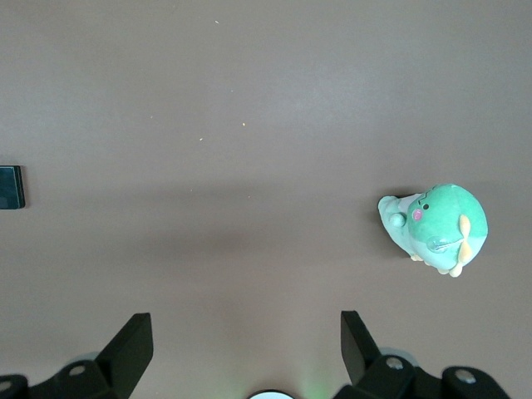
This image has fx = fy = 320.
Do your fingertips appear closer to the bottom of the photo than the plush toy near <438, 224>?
Yes.
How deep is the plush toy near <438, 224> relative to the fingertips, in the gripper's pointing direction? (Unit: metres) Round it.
Approximately 0.27m.
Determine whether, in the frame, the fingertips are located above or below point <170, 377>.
Above.
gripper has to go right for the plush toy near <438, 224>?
Yes
